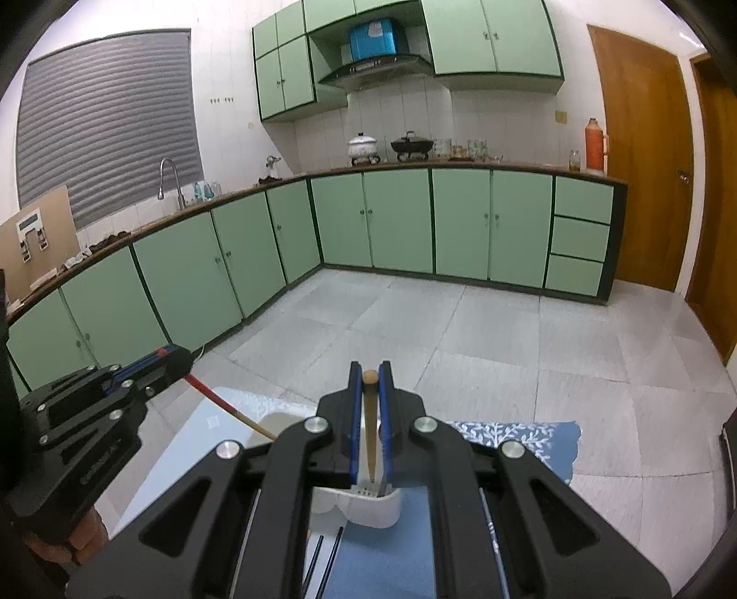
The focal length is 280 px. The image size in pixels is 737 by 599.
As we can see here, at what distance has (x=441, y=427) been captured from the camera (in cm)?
7.3

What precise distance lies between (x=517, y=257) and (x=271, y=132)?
228.9 centimetres

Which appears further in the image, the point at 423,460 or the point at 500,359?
the point at 500,359

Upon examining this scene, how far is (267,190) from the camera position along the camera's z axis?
165.9cm

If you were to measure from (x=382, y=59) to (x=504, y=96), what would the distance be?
88.8 centimetres

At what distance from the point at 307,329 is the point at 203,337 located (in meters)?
0.622

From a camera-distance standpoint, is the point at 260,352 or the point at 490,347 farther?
the point at 260,352

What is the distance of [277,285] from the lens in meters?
1.869

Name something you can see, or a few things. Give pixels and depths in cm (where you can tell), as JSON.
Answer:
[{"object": "white utensil holder", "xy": [373, 507], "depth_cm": 19.4}, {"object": "grey tiled floor", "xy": [460, 331], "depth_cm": 137.8}, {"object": "wooden-handled utensil", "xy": [370, 425]}, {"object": "red-tipped chopstick", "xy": [220, 401]}, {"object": "blue patterned cloth", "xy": [517, 434]}]

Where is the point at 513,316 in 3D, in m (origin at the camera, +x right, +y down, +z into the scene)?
(0.793, 0.084, 1.419)

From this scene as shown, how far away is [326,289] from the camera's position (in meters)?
1.986

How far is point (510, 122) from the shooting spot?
153.0cm

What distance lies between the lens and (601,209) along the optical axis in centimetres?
110.2

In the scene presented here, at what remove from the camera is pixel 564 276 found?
1.410 metres

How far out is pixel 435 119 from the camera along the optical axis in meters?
1.780

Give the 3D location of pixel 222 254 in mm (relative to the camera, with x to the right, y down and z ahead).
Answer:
(-834, -265, 1427)

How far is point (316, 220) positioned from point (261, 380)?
4.455ft

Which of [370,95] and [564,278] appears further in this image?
[370,95]
